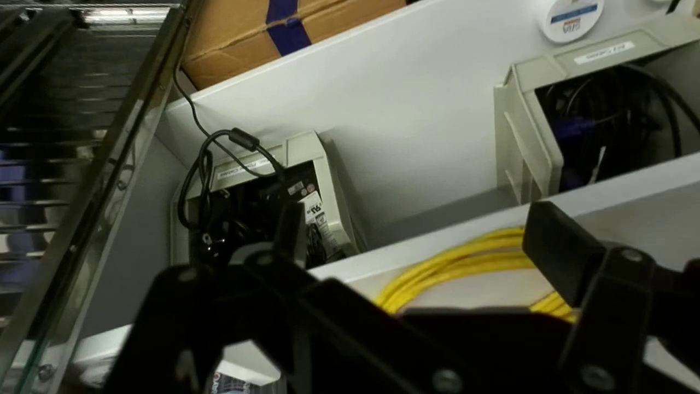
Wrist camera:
Is point (355, 258) nearer the camera than point (380, 42), or is it the reverse?
[A] point (355, 258)
[B] point (380, 42)

[A] point (355, 258)

Is point (139, 18) at less than 300 millimetres from the camera?
[A] Yes
[B] No

[B] No

Let me check the distance from point (179, 203) to point (437, 294).
[A] 202 millimetres
[B] 108 millimetres
[C] 707 millimetres
[D] 378 millimetres

[D] 378 millimetres

Report the depth value at point (179, 203).
[A] 727 millimetres
[B] 518 millimetres

[B] 518 millimetres

